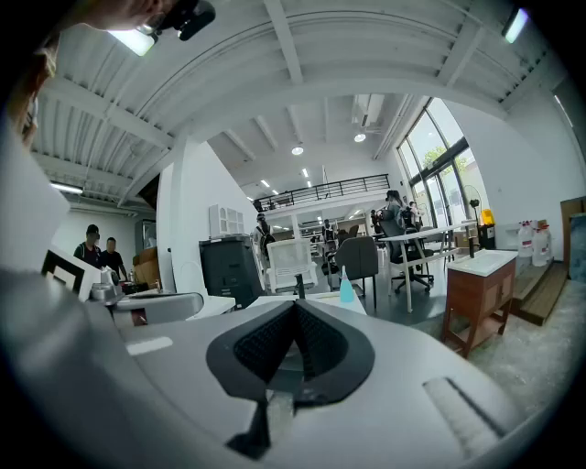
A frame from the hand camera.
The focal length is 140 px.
The surface at 306,169 sits 20 ft from the camera.
From the camera's viewpoint, the closer of the surface at 313,114 and the surface at 243,182 is the surface at 313,114.
In the depth comparison of the surface at 345,179 and the surface at 238,227, the closer one is the surface at 238,227.
The surface at 274,175 has a depth from the camera of 20 ft.
